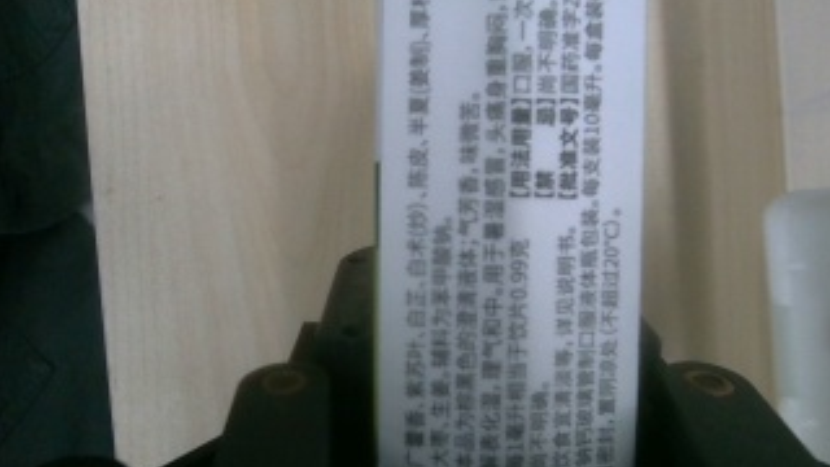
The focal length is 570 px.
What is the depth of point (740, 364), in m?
0.179
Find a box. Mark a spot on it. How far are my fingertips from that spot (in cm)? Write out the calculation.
Where the fingertips would meet: at (453, 284), depth ≈ 11.2 cm
Box: at (509, 237), depth ≈ 6.2 cm
Ahead = object depth - fingertip depth = 6.2 - 11.2 = -5.0 cm
Right of the fingertips ≈ 0.2 cm
Down from the fingertips ≈ -0.8 cm
Total distance = √(ahead² + right² + down²) = √((-5.0)² + 0.2² + (-0.8)²) = 5.1 cm
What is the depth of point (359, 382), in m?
0.079
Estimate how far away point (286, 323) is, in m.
0.174
